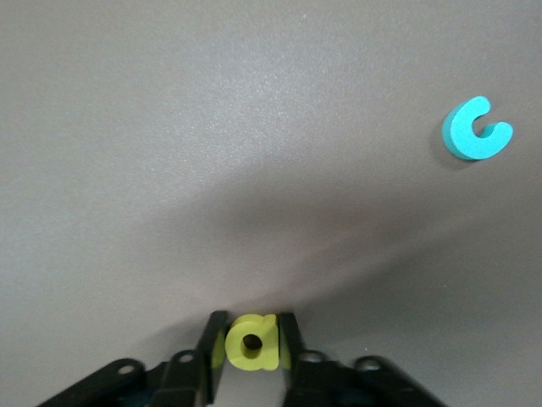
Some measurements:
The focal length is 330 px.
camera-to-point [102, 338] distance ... 6.2 inches.
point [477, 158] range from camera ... 5.3 inches.
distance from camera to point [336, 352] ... 6.1 inches.
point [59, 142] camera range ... 5.7 inches.
